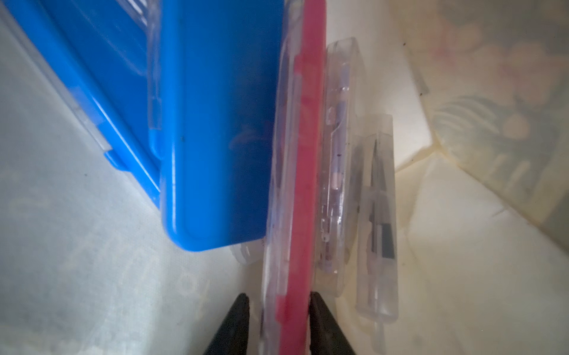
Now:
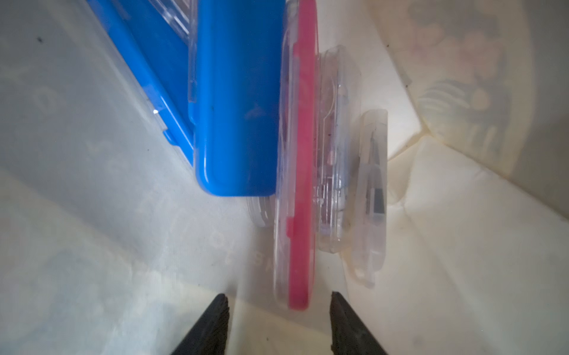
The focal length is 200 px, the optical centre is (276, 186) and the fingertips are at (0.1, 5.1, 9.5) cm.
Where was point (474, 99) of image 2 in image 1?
[507, 125]
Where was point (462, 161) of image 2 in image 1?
[480, 192]
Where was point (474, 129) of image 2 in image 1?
[500, 159]
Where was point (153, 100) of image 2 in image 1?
[87, 110]
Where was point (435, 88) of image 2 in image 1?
[458, 103]
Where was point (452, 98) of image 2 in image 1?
[478, 118]
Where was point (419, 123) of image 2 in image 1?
[430, 137]
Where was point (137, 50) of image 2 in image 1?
[57, 36]
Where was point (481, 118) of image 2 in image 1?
[512, 148]
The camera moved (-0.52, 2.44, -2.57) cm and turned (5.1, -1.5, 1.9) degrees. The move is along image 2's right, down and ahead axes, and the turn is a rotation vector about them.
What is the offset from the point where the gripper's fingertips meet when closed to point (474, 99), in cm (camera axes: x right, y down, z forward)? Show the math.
In image 1: (507, 125)
Lens distortion: small
Without the rotation = (507, 125) rotated by (-5.1, 1.5, -1.9) degrees = (512, 135)
Parallax in x = 512 - 474 = 38 px
Pixels from centre = 512 - 276 = 236 px
Depth = (focal length * move right - pixels from centre * move ahead) / parallax = (200 * (-0.52) - 236 * (-2.57)) / 38 = (-104 - (-606.52)) / 38 = 502.52 / 38 = 13.2 cm
Right of the camera ~ 13.1 cm
Down from the camera ~ -5.4 cm
Offset = (right, down, depth) - fingertips = (13.1, -5.4, 13.2) - (0.1, 5.1, 9.5) = (13.0, -10.5, 3.7) cm
Between the fingers? no
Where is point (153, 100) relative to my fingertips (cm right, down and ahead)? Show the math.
In image 1: (87, 110)
Lens distortion: small
Without the rotation = (87, 110) rotated by (-5.1, 1.5, -1.9) degrees = (100, 137)
Parallax in x = 100 - 153 = -53 px
Pixels from centre = 100 - 276 = -176 px
Depth = (focal length * move right - pixels from centre * move ahead) / parallax = (200 * (-0.52) - (-176) * (-2.57)) / (-53) = (-104 - 452.32) / (-53) = -556.32 / (-53) = 10.5 cm
Right of the camera ~ -6.5 cm
Down from the camera ~ -4.2 cm
Offset = (right, down, depth) - fingertips = (-6.5, -4.2, 10.5) - (0.1, 5.1, 9.5) = (-6.6, -9.3, 1.0) cm
Between the fingers? no
